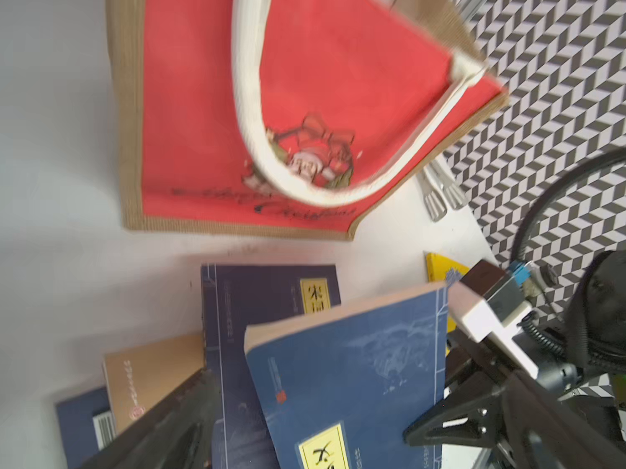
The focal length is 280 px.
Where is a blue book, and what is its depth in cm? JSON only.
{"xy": [347, 366], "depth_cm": 18.5}
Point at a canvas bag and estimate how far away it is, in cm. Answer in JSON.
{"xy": [283, 92], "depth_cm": 17.8}
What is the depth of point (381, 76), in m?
0.183
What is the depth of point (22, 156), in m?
0.238
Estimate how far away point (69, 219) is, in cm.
24.3
